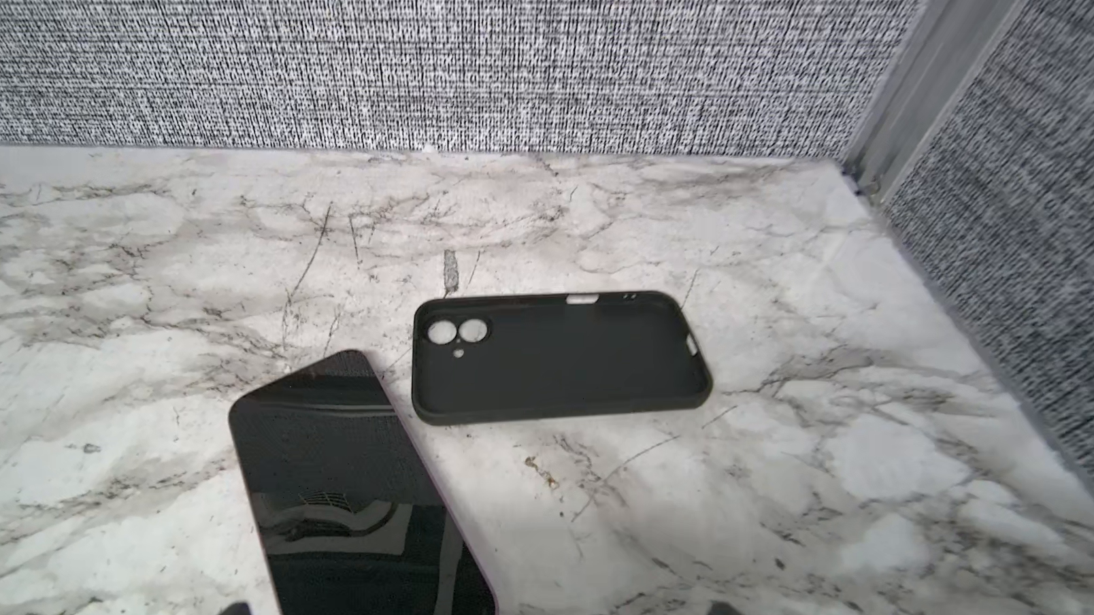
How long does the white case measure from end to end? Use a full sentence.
I can't answer that: there isn't a white case in the photo.

